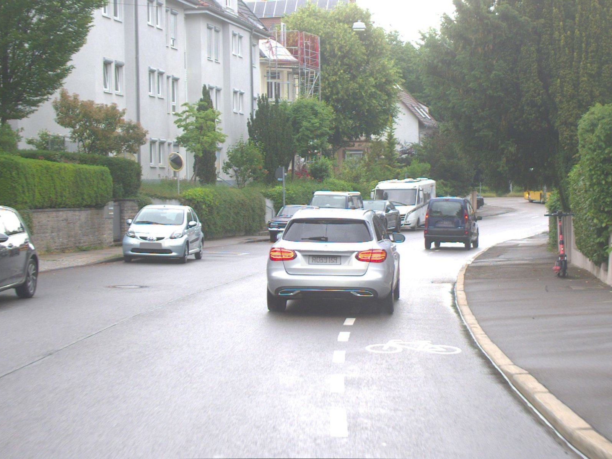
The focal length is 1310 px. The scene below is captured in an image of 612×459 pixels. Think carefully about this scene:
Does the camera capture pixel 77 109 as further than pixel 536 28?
Yes

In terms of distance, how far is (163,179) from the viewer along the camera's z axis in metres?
48.1

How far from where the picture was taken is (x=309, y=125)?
211 feet

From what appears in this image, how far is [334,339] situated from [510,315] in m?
4.05

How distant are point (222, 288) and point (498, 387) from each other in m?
12.1

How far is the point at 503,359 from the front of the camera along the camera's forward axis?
12841 mm

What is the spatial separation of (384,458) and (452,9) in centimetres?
2562

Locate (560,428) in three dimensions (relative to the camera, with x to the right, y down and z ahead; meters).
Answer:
(1.74, 1.35, 8.99)

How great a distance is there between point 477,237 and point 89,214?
48.2 ft

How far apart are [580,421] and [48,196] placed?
2572cm

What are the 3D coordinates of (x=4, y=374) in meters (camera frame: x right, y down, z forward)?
(-2.54, 1.21, 11.02)

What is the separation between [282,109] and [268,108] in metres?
0.67

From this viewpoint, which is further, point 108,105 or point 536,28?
point 108,105

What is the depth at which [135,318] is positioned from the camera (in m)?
16.7

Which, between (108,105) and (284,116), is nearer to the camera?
(108,105)

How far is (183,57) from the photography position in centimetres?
5597

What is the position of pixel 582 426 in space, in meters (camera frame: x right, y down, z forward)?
(1.81, 1.28, 8.61)

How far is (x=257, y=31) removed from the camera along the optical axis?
6632cm

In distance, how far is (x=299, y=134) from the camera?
62.7m

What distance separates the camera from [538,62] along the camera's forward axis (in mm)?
29188

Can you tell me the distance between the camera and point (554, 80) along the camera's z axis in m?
30.0

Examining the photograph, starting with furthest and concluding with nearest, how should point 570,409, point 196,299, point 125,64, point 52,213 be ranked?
point 125,64, point 52,213, point 196,299, point 570,409

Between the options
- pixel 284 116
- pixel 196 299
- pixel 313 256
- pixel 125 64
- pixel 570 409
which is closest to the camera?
pixel 570 409
